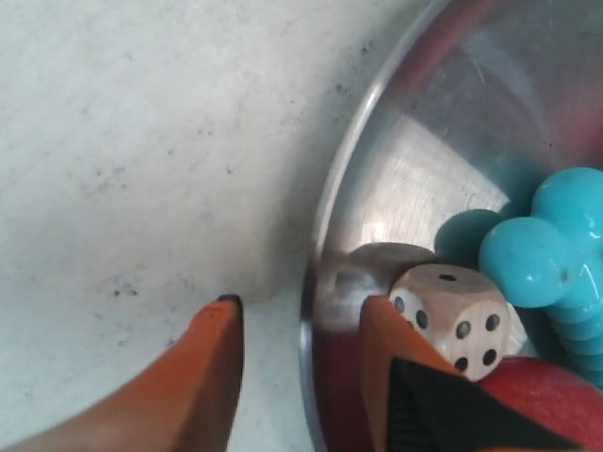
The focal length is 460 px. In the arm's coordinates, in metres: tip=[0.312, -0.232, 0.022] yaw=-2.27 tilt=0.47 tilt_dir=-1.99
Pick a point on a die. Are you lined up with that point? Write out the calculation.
Die: at (452, 315)
Going straight down, the gripper lands at: (273, 296)
Error right in the image ≈ 0.042 m
Error up in the image ≈ -0.001 m
Image right, in the arm's axes = (cos(yaw), sin(yaw)) = (cos(-2.27), sin(-2.27)) = (-0.644, -0.765)
Image up, in the arm's axes = (-sin(yaw), cos(yaw)) = (0.765, -0.644)
Move = error right × image right + error up × image up = 0.042 × (-0.644, -0.765) + (-0.001) × (0.765, -0.644) = (-0.028, -0.031) m
Target = tip + move = (0.312, -0.232) + (-0.028, -0.031) = (0.284, -0.263) m
Distance to move = √((-0.028)² + (-0.031)²) = 0.042 m
Lined up (within 0.02 m)? 0.042 ≥ 0.02, so no
